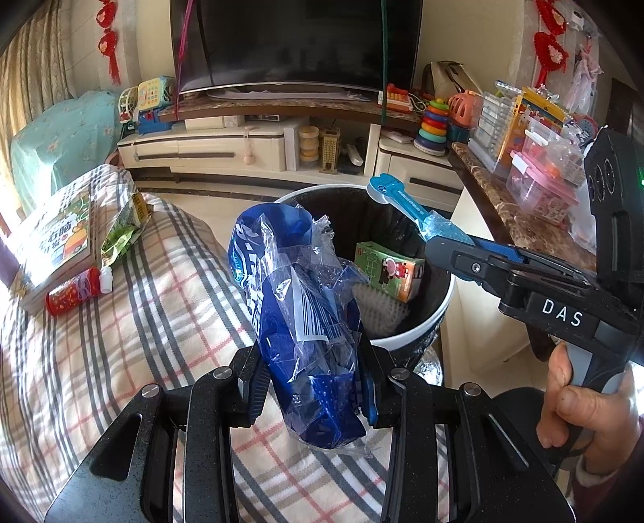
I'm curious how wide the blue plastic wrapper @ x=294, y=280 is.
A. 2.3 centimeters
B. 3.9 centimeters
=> B
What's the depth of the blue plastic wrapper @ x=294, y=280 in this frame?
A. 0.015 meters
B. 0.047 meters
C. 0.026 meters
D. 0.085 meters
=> D
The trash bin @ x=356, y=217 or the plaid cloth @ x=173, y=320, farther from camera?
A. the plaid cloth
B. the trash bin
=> B
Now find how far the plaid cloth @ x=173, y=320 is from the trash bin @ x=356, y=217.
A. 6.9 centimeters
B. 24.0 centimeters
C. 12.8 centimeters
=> B
